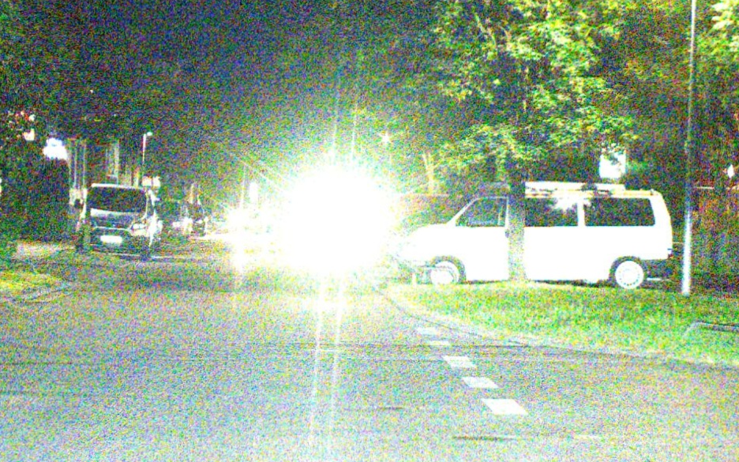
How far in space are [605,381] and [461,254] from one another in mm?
25212

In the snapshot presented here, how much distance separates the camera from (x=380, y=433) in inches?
713

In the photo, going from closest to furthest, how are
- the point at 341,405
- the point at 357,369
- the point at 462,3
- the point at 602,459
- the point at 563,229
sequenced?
1. the point at 602,459
2. the point at 341,405
3. the point at 357,369
4. the point at 462,3
5. the point at 563,229

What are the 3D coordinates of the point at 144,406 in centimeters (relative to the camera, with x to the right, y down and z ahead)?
(-167, 129, 2005)

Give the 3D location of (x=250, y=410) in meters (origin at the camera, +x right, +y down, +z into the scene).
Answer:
(-0.88, 1.32, 20.05)

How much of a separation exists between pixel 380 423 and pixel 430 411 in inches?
49.3

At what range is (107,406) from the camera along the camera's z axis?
65.6 feet

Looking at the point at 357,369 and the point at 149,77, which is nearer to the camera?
the point at 357,369

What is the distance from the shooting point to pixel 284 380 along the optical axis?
2319 cm

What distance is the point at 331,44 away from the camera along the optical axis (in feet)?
158

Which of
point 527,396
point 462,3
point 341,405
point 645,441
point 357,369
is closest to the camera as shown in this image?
point 645,441

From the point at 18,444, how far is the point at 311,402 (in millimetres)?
4242

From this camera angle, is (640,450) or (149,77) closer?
(640,450)

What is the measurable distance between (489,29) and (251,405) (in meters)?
28.5

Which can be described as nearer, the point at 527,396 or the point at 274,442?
the point at 274,442

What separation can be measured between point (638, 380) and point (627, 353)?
3.96 metres

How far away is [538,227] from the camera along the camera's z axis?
4703cm

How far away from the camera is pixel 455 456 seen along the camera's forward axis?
16576 mm

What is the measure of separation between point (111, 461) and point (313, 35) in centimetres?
3263

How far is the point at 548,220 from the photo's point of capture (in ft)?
154

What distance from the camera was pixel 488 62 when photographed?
4590 cm

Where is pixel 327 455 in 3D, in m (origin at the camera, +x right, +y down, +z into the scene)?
(-0.26, 1.36, 16.48)

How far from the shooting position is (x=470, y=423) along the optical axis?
19.0 m
